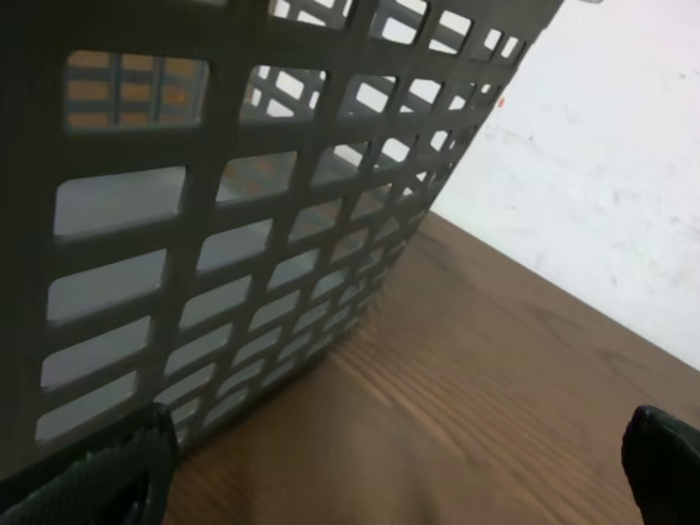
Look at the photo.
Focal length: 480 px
Find the depth of the spot at (605, 435).
381 millimeters
Guess how far the spot at (293, 24) is from the lens.
101 millimeters
From where the camera sits, does the spot at (598, 270) lie nearer than the spot at (365, 403)?
no
distance from camera to the spot at (347, 320)?
300 millimeters
I want to know how far the spot at (315, 451) is from the camera.
284 millimeters
